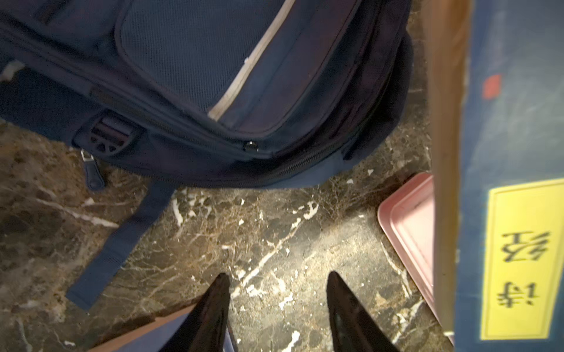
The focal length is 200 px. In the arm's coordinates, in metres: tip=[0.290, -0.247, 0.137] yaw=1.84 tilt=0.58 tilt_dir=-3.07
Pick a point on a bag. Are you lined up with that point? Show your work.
Bag: pixel (206, 93)
Spot straight below the gripper: (260, 232)
Gap right in the picture ≈ -0.048 m
Gap up in the picture ≈ 0.117 m
Picture right, in the arm's axes = (cos(yaw), sin(yaw)) = (cos(1.84), sin(1.84)) = (-0.266, 0.964)
Picture up, in the arm's axes = (-sin(yaw), cos(yaw)) = (-0.964, -0.266)
Move = gap right · picture right + gap up · picture up = -0.048 · (-0.266, 0.964) + 0.117 · (-0.964, -0.266) = (-0.100, -0.077) m
Target = tip + move = (0.290, -0.247) + (-0.100, -0.077) = (0.190, -0.324) m
Distance to move = √((-0.100)² + (-0.077)²) = 0.126 m
Lined up (within 0.02 m)? 0.126 ≥ 0.02, so no
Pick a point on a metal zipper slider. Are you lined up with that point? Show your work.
Metal zipper slider: pixel (95, 182)
Spot straight below the gripper: (260, 232)
Gap right in the picture ≈ -0.164 m
Gap up in the picture ≈ 0.050 m
Picture right, in the arm's axes = (cos(yaw), sin(yaw)) = (cos(1.84), sin(1.84)) = (-0.266, 0.964)
Picture up, in the arm's axes = (-sin(yaw), cos(yaw)) = (-0.964, -0.266)
Move = gap right · picture right + gap up · picture up = -0.164 · (-0.266, 0.964) + 0.050 · (-0.964, -0.266) = (-0.005, -0.171) m
Target = tip + move = (0.290, -0.247) + (-0.005, -0.171) = (0.285, -0.418) m
Distance to move = √((-0.005)² + (-0.171)²) = 0.171 m
Lined up (within 0.02 m)? 0.171 ≥ 0.02, so no
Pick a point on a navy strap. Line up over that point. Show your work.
Navy strap: pixel (83, 294)
Spot straight below the gripper: (260, 232)
Gap right in the picture ≈ -0.171 m
Gap up in the picture ≈ -0.050 m
Picture right, in the arm's axes = (cos(yaw), sin(yaw)) = (cos(1.84), sin(1.84)) = (-0.266, 0.964)
Picture up, in the arm's axes = (-sin(yaw), cos(yaw)) = (-0.964, -0.266)
Move = gap right · picture right + gap up · picture up = -0.171 · (-0.266, 0.964) + (-0.050) · (-0.964, -0.266) = (0.094, -0.152) m
Target = tip + move = (0.290, -0.247) + (0.094, -0.152) = (0.384, -0.399) m
Distance to move = √(0.094² + (-0.152)²) = 0.179 m
Already lined up (within 0.02 m)? 0.179 ≥ 0.02, so no
